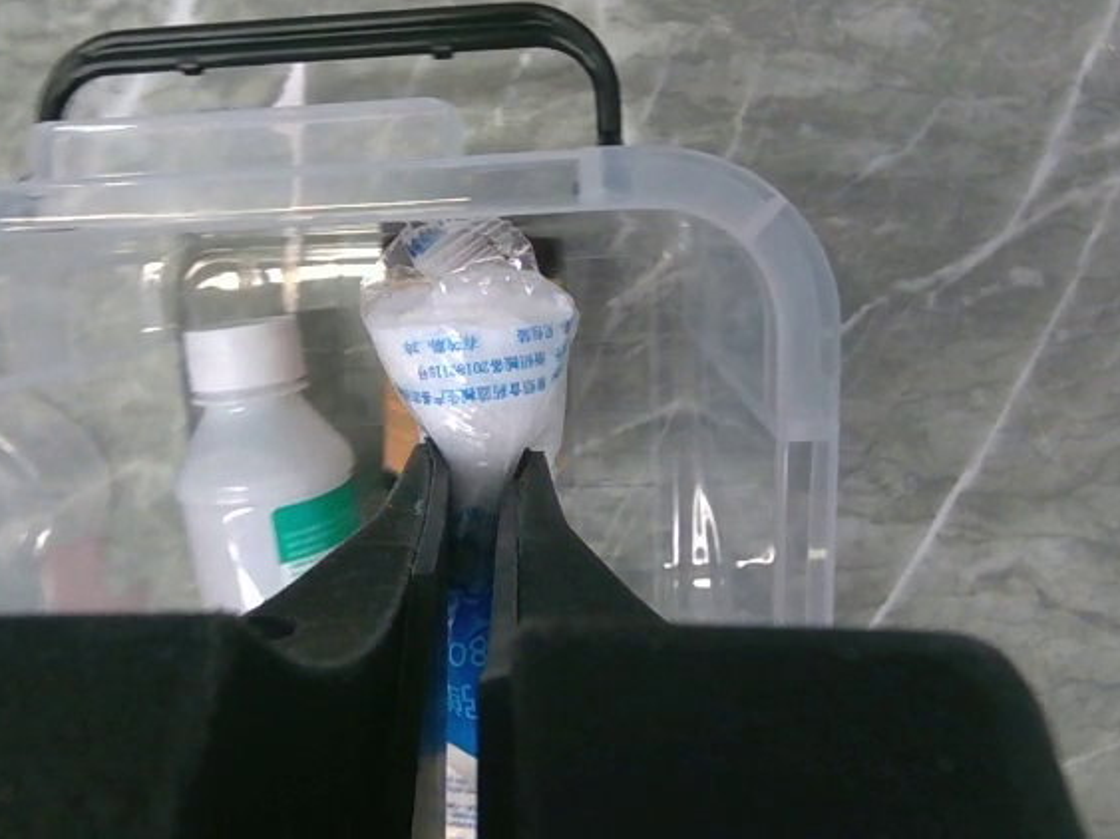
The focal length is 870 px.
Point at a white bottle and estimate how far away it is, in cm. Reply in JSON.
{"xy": [265, 490], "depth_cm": 20.9}
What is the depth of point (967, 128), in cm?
22.4
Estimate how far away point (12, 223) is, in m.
0.126
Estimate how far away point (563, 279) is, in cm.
23.8
